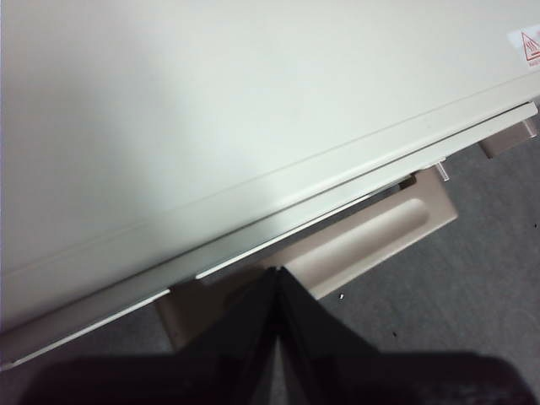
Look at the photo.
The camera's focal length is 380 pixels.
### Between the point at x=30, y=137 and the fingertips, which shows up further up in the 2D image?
The point at x=30, y=137

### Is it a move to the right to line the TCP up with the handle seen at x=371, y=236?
Yes

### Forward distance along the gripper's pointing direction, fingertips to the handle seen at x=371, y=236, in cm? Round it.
Approx. 3 cm

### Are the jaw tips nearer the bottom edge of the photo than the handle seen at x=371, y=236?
Yes

